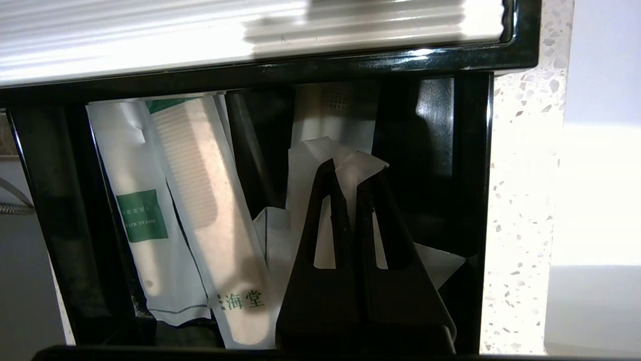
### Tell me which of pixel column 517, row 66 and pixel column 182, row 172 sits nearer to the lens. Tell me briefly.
It looks like pixel column 517, row 66 is nearer.

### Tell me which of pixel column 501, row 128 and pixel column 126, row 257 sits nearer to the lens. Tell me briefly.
It looks like pixel column 501, row 128 is nearer.

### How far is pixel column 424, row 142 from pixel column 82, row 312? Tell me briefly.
That's roughly 8.1 inches.

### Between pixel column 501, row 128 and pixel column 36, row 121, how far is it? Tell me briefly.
9.0 inches

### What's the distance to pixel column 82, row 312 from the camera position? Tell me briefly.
Maybe 7.1 inches.

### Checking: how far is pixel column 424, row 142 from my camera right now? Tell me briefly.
The depth is 6.2 inches.

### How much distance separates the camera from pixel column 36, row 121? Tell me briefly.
Estimated at 6.2 inches.

